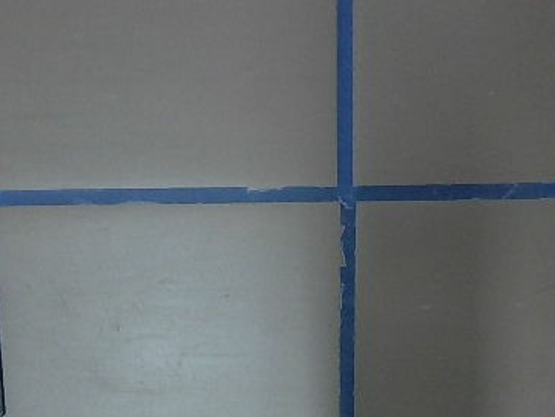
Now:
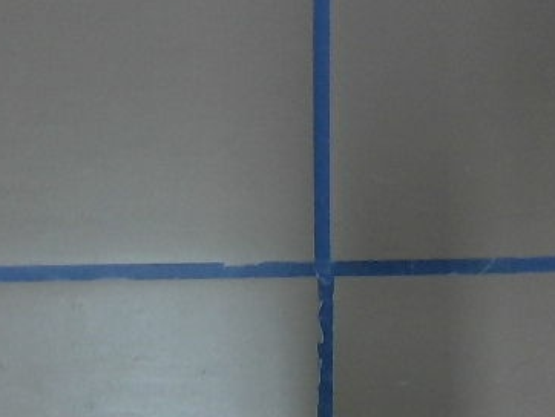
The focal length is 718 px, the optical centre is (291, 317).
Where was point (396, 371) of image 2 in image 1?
[417, 295]
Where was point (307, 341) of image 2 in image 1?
[329, 264]
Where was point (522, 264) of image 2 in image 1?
[545, 188]
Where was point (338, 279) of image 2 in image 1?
[360, 204]
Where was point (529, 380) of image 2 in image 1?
[550, 305]
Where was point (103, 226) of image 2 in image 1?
[128, 148]
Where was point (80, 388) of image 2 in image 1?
[107, 310]
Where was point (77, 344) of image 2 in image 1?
[103, 266]
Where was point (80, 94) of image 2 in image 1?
[104, 13]
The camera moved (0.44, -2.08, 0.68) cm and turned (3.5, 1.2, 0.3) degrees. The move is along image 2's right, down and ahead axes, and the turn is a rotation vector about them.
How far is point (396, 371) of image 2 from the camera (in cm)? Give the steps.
Match in image 1: (417, 295)
Lens distortion: small
Corrected for the turn = (417, 295) rotated by (-3.5, -1.2, -0.3) degrees = (402, 338)
Shift in y = 338 - 371 = -33 px
Pixels from centre = 338 - 317 = 21 px
Depth = (focal length × move down - pixels from centre × move ahead) / shift = (718 × (-2.08) - 21 × 0.68) / (-33) = (-1493.44 - 14.28) / (-33) = -1507.72 / (-33) = 45.7 cm
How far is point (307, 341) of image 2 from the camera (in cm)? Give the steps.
Match in image 1: (329, 264)
Lens distortion: small
Corrected for the turn = (329, 264) rotated by (-3.5, -1.2, -0.3) degrees = (314, 308)
Shift in y = 308 - 341 = -33 px
Pixels from centre = 308 - 317 = -9 px
Depth = (focal length × move down - pixels from centre × move ahead) / shift = (718 × (-2.08) - (-9) × 0.68) / (-33) = (-1493.44 - (-6.12)) / (-33) = -1487.32 / (-33) = 45.1 cm
